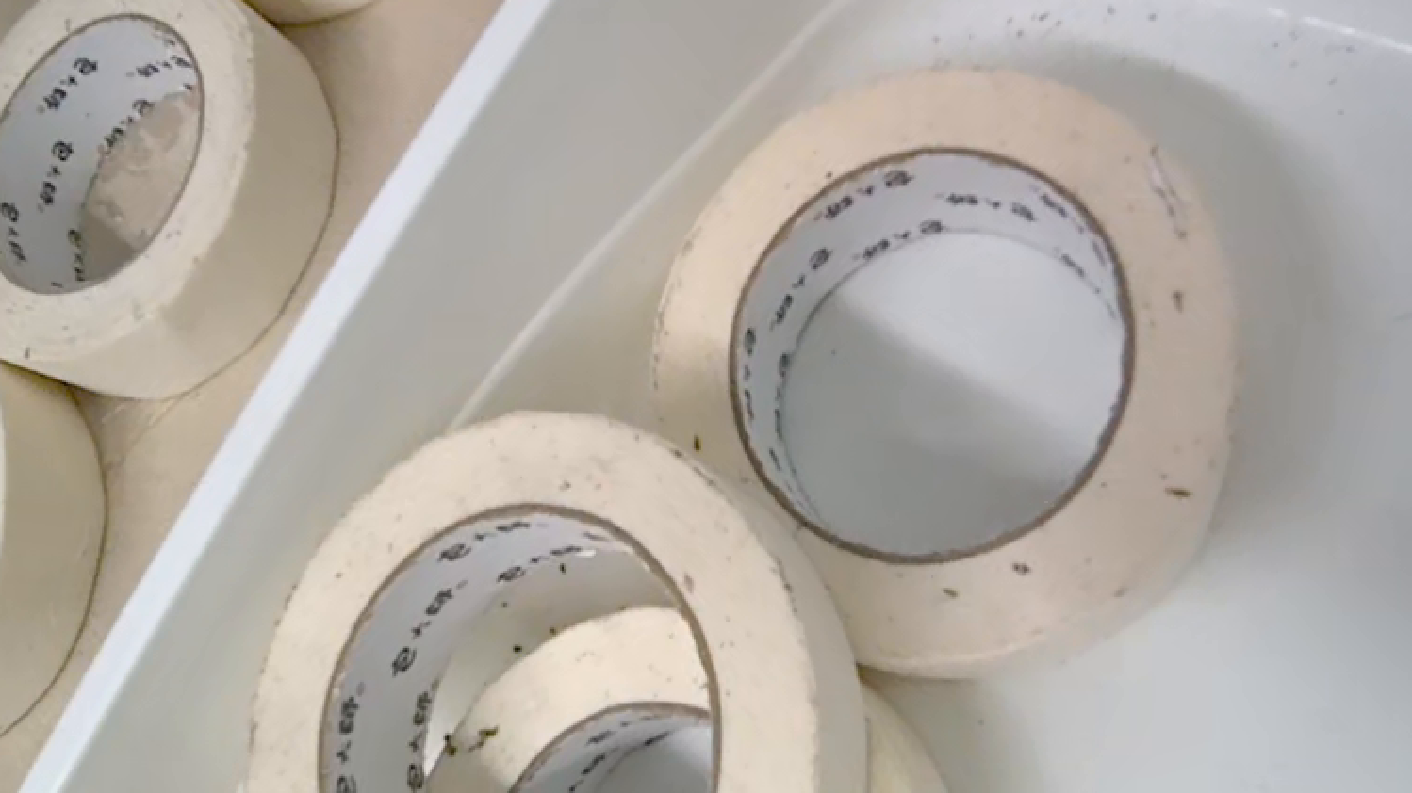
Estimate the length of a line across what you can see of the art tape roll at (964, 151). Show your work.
Real size ~ 12.1 cm
Edges: (780, 128), (1168, 587)
Apparent size = sqrt((1168 - 780)**2 + (587 - 128)**2) = 601 px
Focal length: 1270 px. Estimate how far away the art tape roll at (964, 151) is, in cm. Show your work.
Depth = focal length * real size / apparent size = 1270 * 12.1 / 601 = 25.6 cm
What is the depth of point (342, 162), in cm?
38.3
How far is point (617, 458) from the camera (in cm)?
23.7
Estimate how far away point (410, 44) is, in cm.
38.4
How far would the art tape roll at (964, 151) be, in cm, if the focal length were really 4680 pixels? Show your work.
Depth = focal length * real size / apparent size = 4680 * 12.1 / 601 = 94.2 cm
